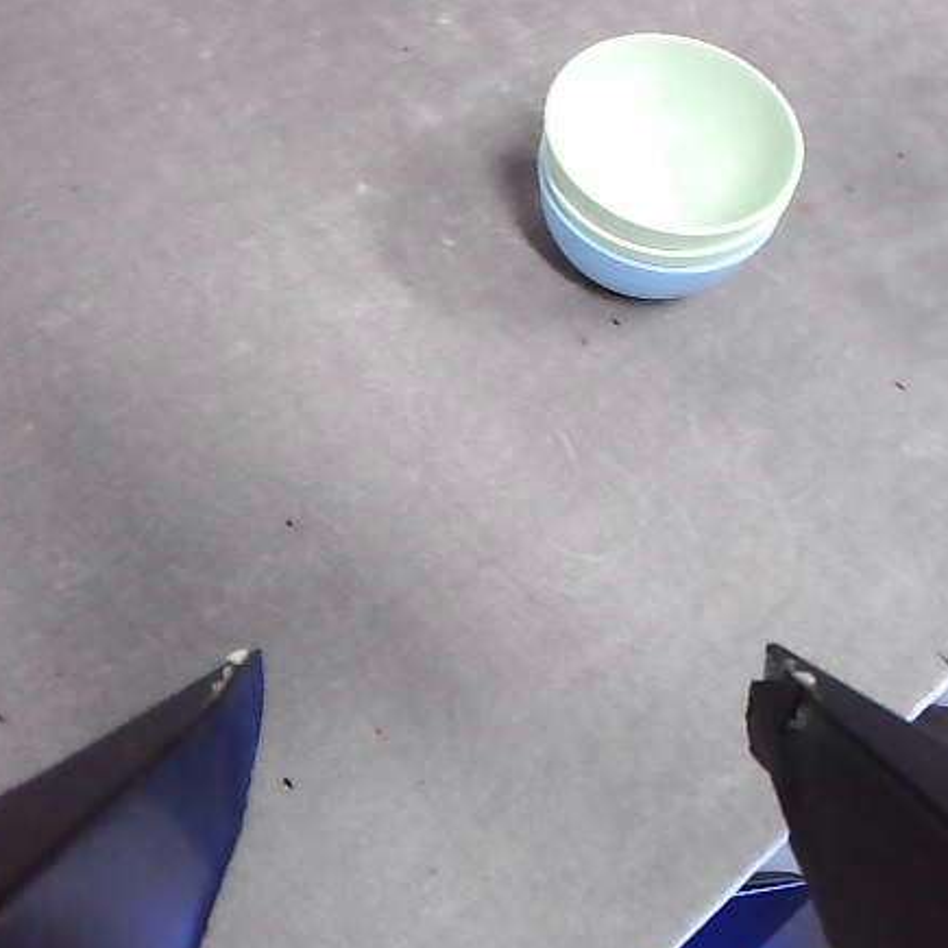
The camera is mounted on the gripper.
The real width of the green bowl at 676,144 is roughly fourteen centimetres.
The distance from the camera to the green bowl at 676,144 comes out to fifty-nine centimetres.
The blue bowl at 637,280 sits fifty-five centimetres from the camera.
